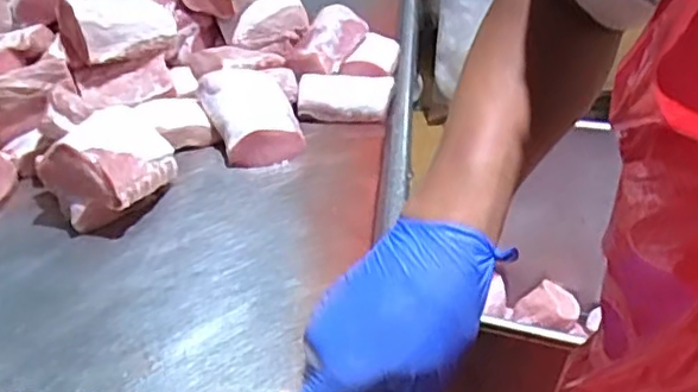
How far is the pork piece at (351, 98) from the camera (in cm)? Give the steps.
Edge pixels: (297, 95), (391, 98)
Real size ≈ 16.6 cm
Apparent size = √((391 - 297)² + (98 - 95)²) = 94 px
Focal length ≈ 710 px
Distance = focal length × real size / apparent size = 710 × 16.6 / 94 = 125.4 cm
